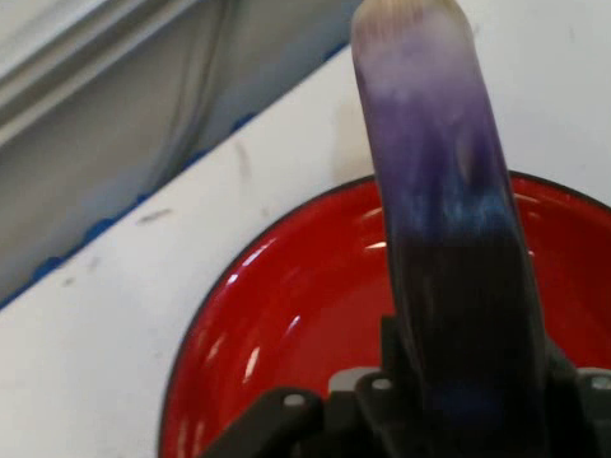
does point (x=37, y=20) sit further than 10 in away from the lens yes
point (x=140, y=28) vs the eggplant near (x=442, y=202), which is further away point (x=140, y=28)
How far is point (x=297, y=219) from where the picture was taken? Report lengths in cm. 34.2 cm
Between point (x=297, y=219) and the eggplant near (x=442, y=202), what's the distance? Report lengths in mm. 200 mm
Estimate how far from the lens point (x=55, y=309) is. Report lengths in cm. 39.1 cm
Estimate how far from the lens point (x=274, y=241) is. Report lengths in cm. 34.3 cm
